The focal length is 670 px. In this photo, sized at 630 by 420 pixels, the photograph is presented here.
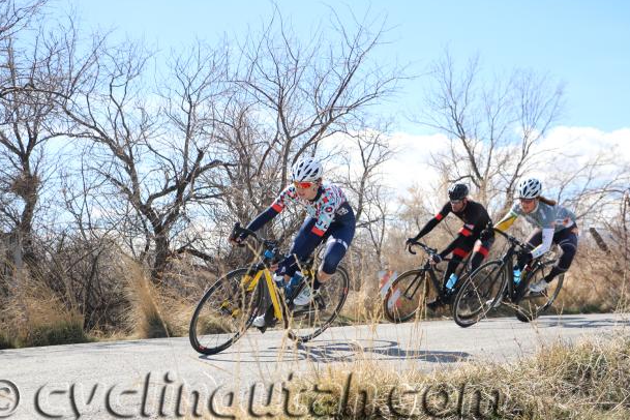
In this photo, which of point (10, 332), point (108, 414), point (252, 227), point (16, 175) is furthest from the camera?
point (16, 175)

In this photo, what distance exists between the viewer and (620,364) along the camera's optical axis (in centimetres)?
595

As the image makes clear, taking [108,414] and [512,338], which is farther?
[512,338]

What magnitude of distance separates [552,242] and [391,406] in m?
7.59

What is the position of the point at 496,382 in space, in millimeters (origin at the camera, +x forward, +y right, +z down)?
(5090, 1377, 1310)

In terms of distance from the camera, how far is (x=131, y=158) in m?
14.6

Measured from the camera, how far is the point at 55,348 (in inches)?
318

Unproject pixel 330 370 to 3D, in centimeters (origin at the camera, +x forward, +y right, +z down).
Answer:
(448, 10, 108)

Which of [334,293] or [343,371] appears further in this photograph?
[334,293]

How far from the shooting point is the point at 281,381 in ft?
14.4

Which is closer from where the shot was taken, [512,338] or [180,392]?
[180,392]

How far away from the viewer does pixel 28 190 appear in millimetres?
13582

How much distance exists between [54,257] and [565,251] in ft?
30.5

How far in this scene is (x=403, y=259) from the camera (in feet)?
46.0

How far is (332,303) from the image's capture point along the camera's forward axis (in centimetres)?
919

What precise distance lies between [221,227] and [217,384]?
8.45 metres

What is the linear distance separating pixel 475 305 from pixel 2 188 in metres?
9.49

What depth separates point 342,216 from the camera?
8235 millimetres

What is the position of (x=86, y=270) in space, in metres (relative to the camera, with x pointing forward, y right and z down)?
(13.28, -4.54, 1.20)

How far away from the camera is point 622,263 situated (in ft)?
50.3

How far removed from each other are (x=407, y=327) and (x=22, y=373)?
18.0 ft

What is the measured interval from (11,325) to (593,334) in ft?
24.5

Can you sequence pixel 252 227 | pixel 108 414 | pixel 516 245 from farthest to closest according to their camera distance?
pixel 516 245 > pixel 252 227 > pixel 108 414
